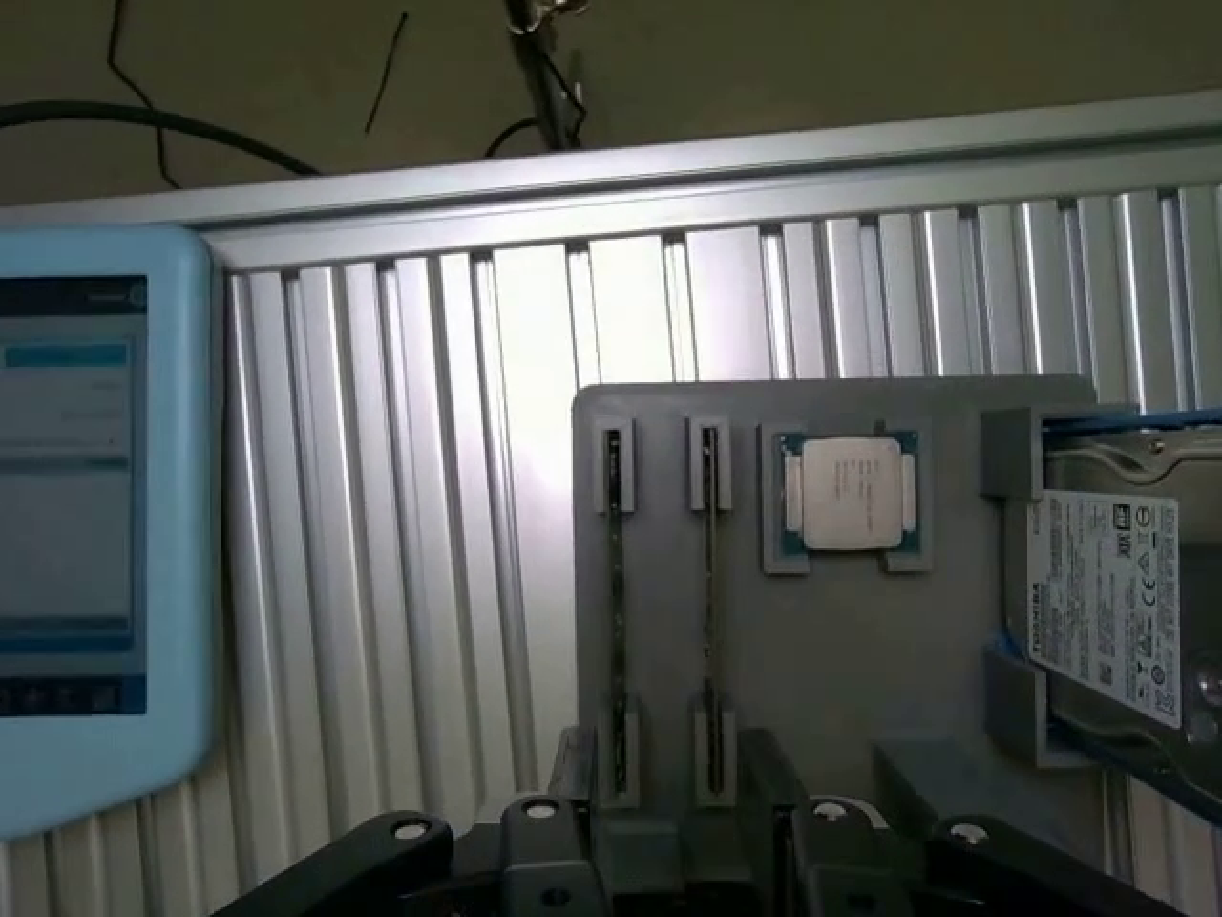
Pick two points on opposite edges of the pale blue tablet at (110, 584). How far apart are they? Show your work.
True size ≈ 21.4 cm
Endpoints: (110, 228), (110, 805)
Apparent size = 805 − 228 = 577 px
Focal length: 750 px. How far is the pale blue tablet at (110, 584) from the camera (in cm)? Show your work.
Depth = focal length × true size / apparent size = 750 × 21.4 / 577 = 27.8 cm
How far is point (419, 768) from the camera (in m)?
0.31
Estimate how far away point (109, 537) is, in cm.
28.0
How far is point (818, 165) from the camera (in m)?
0.31
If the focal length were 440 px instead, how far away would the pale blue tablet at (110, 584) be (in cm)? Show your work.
Depth = focal length × true size / apparent size = 440 × 21.4 / 577 = 16.3 cm
